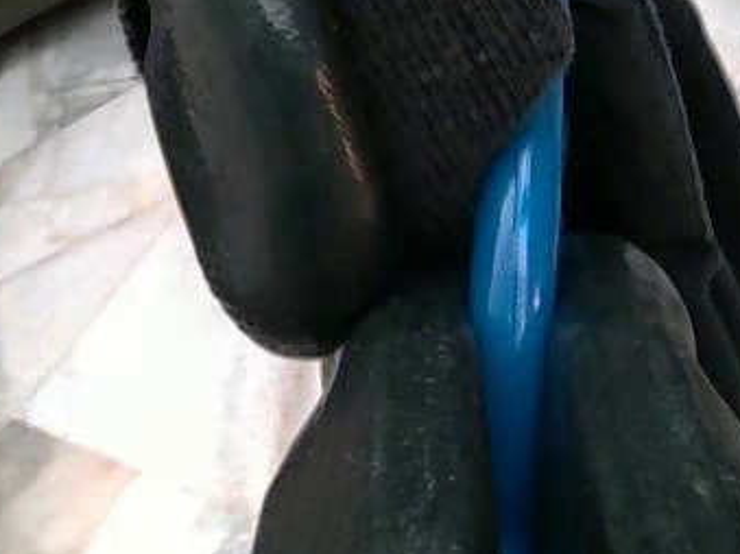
Please give distance of pixel [276, 66] from pixel [287, 190]. Report lengths in cm. A rough figure will do. Don't use digits.
Answer:
one centimetre
Given pixel [507, 334] and pixel [153, 415], return the one closer to the camera.
Answer:
pixel [507, 334]
Pixel [212, 356] is how far from pixel [544, 374] in cm? A rough figure will do. Don't use digits.
Answer:
one hundred one centimetres
Could you estimate how far pixel [287, 190] is from the camera in cm? A rough figure will do. Don't use digits.
Answer:
eight centimetres
